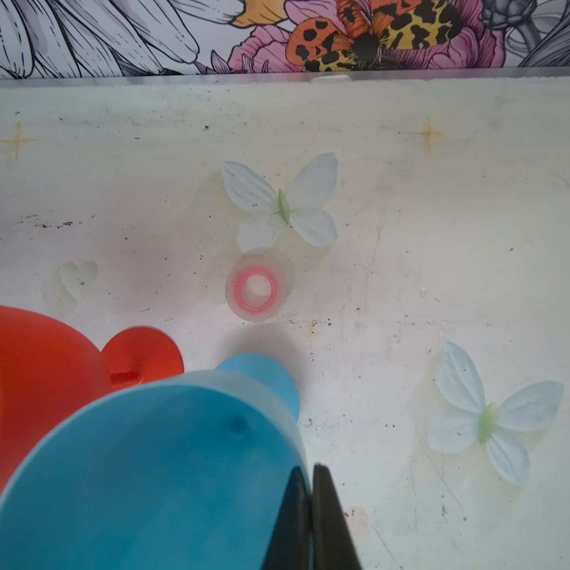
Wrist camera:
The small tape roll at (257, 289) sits 27.5 centimetres from the camera.
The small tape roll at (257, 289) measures 5.2 centimetres across.
